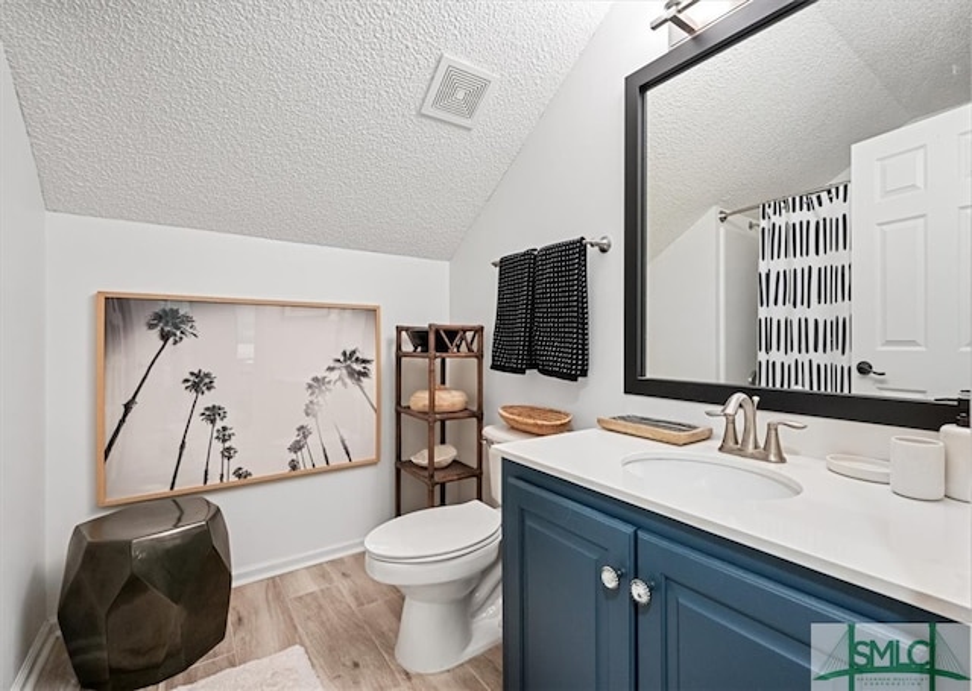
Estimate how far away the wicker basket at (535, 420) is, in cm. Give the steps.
Endpoints: (499, 416), (571, 425)
Real size ≈ 28.3 cm
Apparent size = √((571 − 499)² + (425 − 416)²) = 73 px
Focal length ≈ 450 px
Distance = focal length × real size ÷ apparent size = 450 × 28.3 ÷ 73 = 174.5 cm
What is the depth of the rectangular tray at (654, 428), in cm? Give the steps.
Endpoints: (597, 422), (710, 438)
Real size ≈ 34.2 cm
Apparent size = √((710 − 597)² + (438 − 422)²) = 114 px
Distance = focal length × real size ÷ apparent size = 450 × 34.2 ÷ 114 = 135.0 cm
